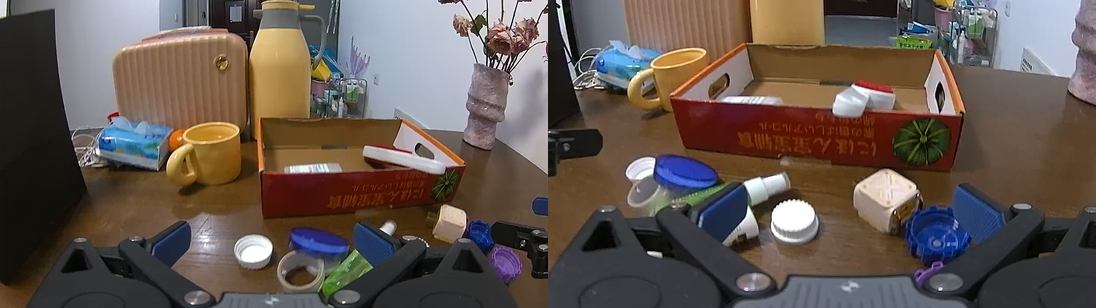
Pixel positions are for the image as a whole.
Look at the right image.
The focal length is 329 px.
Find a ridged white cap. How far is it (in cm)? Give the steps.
Position in the image: (794, 221)
Edge pixels: (769, 221), (819, 221)
Apparent span = 819 − 769 = 50 px
Physical span ≈ 4.1 cm
Depth = focal length × physical span / apparent span = 329 × 4.1 / 50 = 27.0 cm
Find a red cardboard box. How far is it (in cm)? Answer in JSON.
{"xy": [819, 139], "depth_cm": 33.5}
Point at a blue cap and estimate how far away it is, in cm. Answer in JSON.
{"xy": [934, 238], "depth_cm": 24.0}
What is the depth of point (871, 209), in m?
0.264
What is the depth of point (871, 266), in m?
0.231
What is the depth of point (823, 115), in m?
0.320
